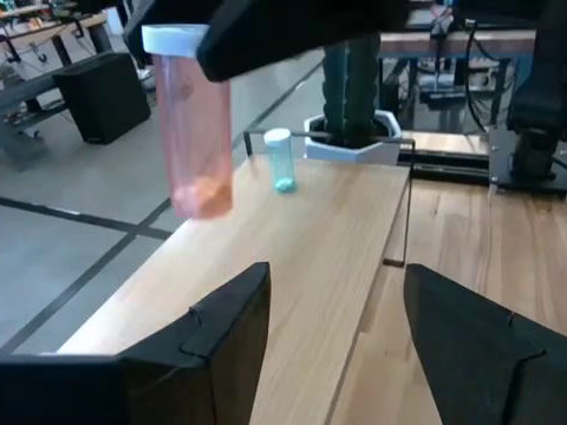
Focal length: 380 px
Question: Estimate how far from the lens pixel (404, 115) is. (Unit: meters) Format: JSON
Answer: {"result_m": 2.59}

Question: For pixel (128, 211) and pixel (384, 182), which is farther from the camera? Format: JSON
Answer: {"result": "pixel (128, 211)"}

Question: Estimate the distance between the camera and pixel (12, 182). (Unit: meters) Format: JSON
Answer: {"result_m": 2.86}

Question: Pixel (109, 144) is less than 1.7 m from camera, true? Format: JSON
Answer: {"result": false}

Question: For my depth test, please say which of pixel (347, 161) and pixel (513, 99) is the farther object. Format: JSON
Answer: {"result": "pixel (513, 99)"}

Question: how far is pixel (347, 161) from pixel (12, 182) in real life
(Unit: meters) Format: JSON
Answer: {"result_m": 3.16}

